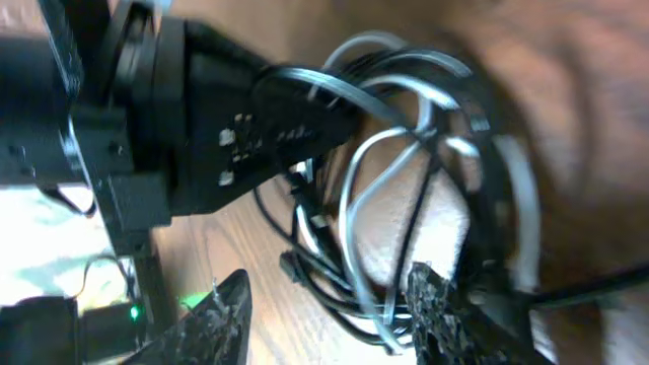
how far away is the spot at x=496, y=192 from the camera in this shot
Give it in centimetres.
The distance between the lens and the spot at x=496, y=192 is 10.9 cm.
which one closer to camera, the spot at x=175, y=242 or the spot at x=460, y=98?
Looking at the spot at x=175, y=242 and the spot at x=460, y=98, what sits nearer the lens is the spot at x=460, y=98.
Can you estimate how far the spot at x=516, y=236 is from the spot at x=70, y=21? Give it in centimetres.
The spot at x=516, y=236 lies at a distance from the spot at x=70, y=21 of about 15.2 cm.
